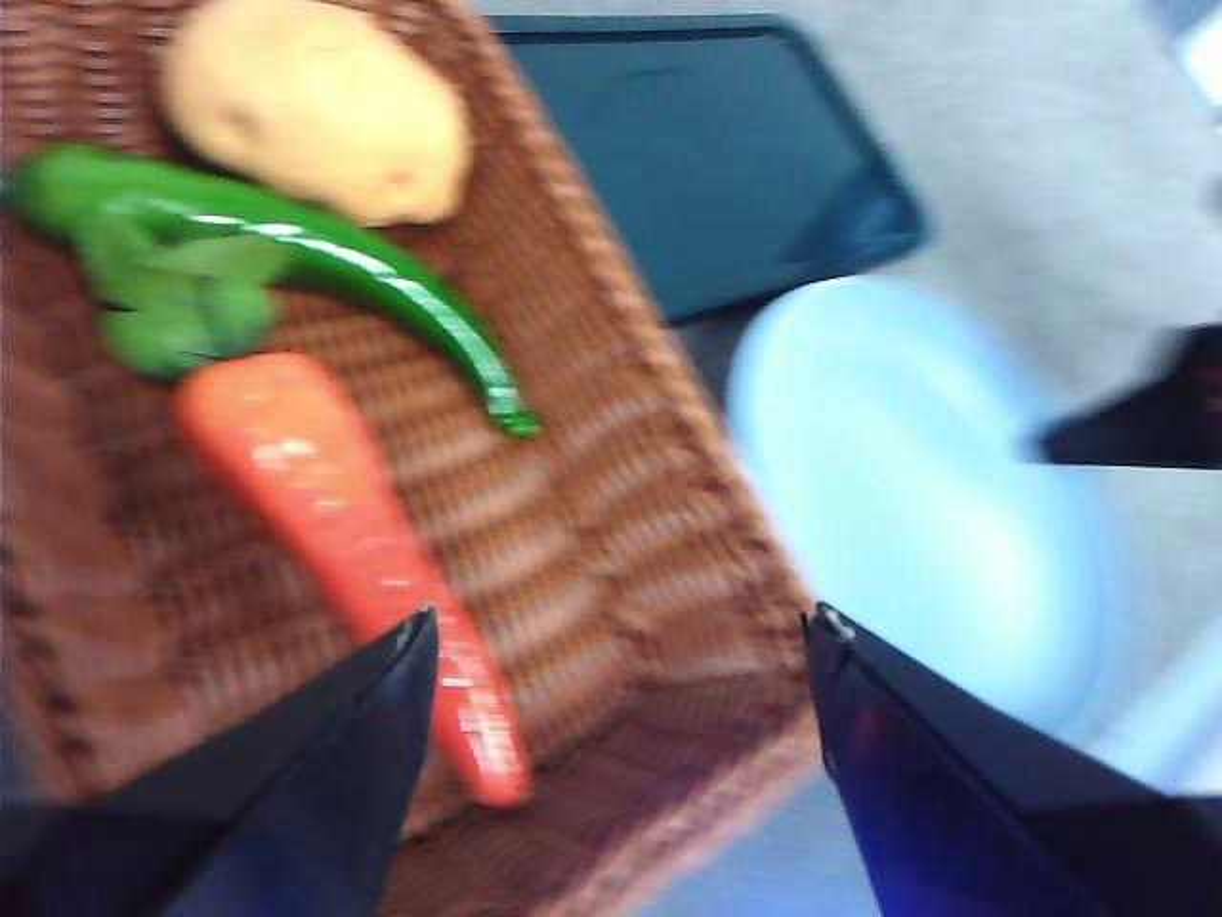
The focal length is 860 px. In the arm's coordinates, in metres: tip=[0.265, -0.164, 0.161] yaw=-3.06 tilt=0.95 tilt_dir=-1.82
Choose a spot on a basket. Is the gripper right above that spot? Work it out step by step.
Basket: pixel (631, 518)
Spot straight below the gripper: (416, 786)
Gap right in the picture ≈ 0.056 m
Gap up in the picture ≈ 0.084 m
Picture right, in the arm's axes = (cos(yaw), sin(yaw)) = (cos(-3.06), sin(-3.06)) = (-0.997, -0.082)
Picture up, in the arm's axes = (-sin(yaw), cos(yaw)) = (0.082, -0.997)
Move = gap right × picture right + gap up × picture up = 0.056 × (-0.997, -0.082) + 0.084 × (0.082, -0.997) = (-0.049, -0.088) m
New position = tip + move = (0.265, -0.164) + (-0.049, -0.088) = (0.216, -0.252) m
Length of the move = √((-0.049)² + (-0.088)²) = 0.101 m
Lined up (within 0.02 m)? 0.101 ≥ 0.02, so no
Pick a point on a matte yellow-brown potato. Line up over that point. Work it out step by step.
Matte yellow-brown potato: pixel (316, 106)
Spot straight below the gripper: (416, 786)
Gap right in the picture ≈ -0.065 m
Gap up in the picture ≈ 0.179 m
Picture right, in the arm's axes = (cos(yaw), sin(yaw)) = (cos(-3.06), sin(-3.06)) = (-0.997, -0.082)
Picture up, in the arm's axes = (-sin(yaw), cos(yaw)) = (0.082, -0.997)
Move = gap right × picture right + gap up × picture up = -0.065 × (-0.997, -0.082) + 0.179 × (0.082, -0.997) = (0.079, -0.173) m
New position = tip + move = (0.265, -0.164) + (0.079, -0.173) = (0.344, -0.337) m
Length of the move = √(0.079² + (-0.173)²) = 0.190 m
Lined up before moving (within 0.02 m)? 0.190 ≥ 0.02, so no
